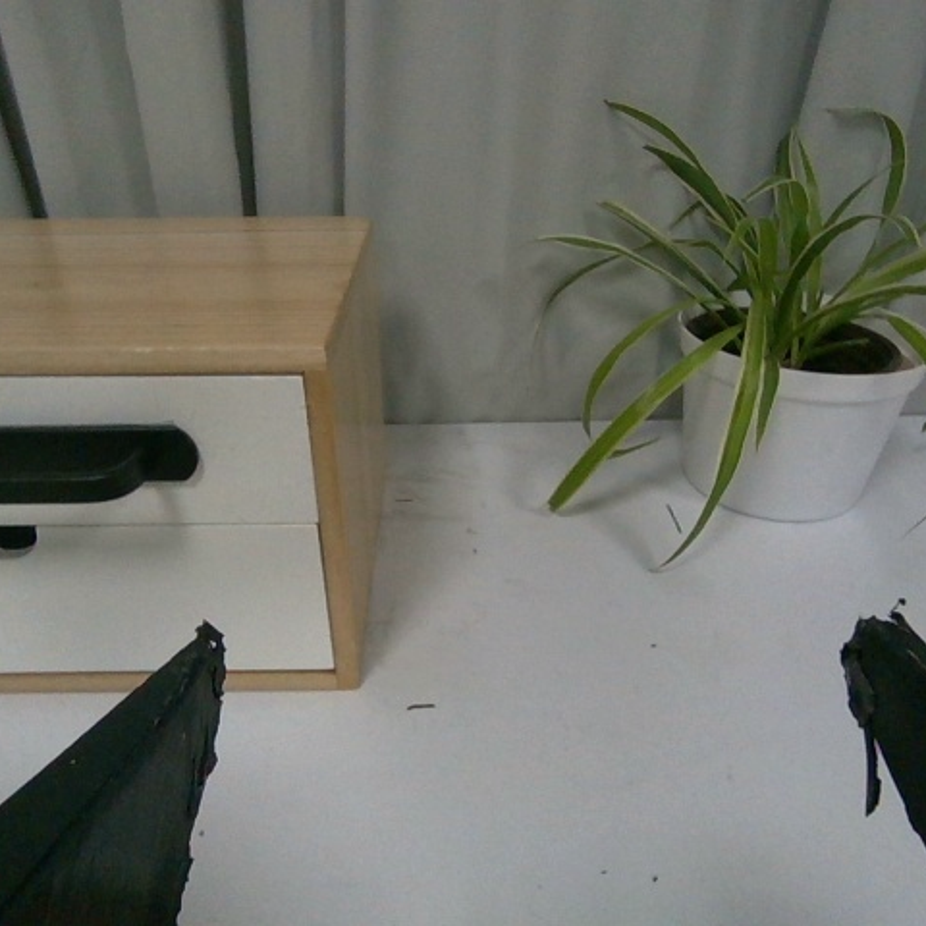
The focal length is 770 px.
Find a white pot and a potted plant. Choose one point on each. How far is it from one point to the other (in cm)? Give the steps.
White pot: at (830, 425), depth: about 52.2 cm
Potted plant: at (786, 342), depth: about 55.8 cm
Offset across the image: about 6.4 cm
Depth offset = 55.8 - 52.2 = 3.6 cm
Straight-line distance = sqrt(offset across the image^2 + depth offset^2) = sqrt(6.4^2 + 3.6^2) = 7.3 cm
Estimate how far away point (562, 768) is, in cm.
39.7
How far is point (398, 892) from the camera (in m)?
0.342
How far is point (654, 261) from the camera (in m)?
0.624
